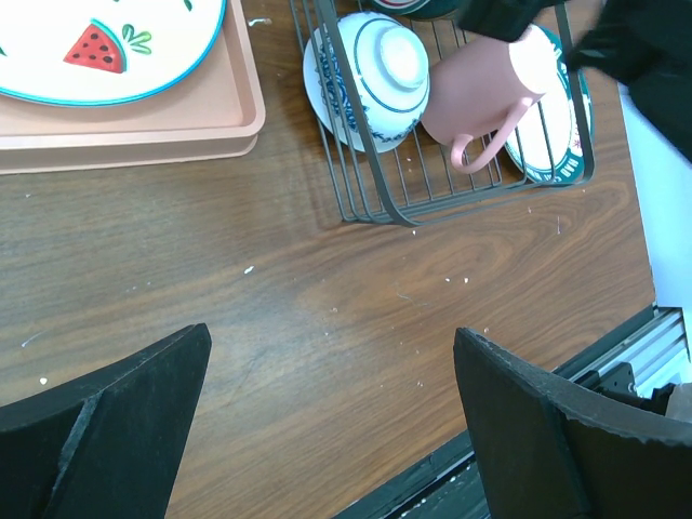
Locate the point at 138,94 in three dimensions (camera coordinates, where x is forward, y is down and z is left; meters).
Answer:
(0.267, -0.108, 0.137)

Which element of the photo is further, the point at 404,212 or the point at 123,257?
the point at 404,212

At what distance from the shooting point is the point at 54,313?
0.27 m

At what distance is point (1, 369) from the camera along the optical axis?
0.25 meters

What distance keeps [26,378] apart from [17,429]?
0.828ft

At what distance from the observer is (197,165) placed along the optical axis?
318 millimetres

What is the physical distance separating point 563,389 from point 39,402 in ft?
0.34

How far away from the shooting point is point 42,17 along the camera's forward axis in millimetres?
250

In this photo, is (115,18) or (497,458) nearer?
(497,458)

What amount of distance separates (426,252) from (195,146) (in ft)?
0.79

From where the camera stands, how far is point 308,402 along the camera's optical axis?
1.170 ft

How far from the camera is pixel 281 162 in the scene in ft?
1.16

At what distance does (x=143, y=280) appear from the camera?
295mm

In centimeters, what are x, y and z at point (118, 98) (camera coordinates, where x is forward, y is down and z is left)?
(26.3, -10.3, 14.8)

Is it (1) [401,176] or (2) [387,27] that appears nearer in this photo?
(2) [387,27]

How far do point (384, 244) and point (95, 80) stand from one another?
0.26 m

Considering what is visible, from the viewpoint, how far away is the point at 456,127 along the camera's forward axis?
15.34 inches

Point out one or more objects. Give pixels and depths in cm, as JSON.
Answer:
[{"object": "red-marked plate", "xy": [109, 44], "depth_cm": 26.6}, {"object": "pink mug", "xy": [487, 91], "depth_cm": 34.8}, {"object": "tray", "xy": [142, 134], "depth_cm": 26.6}, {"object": "bowl", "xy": [378, 65], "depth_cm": 31.6}]
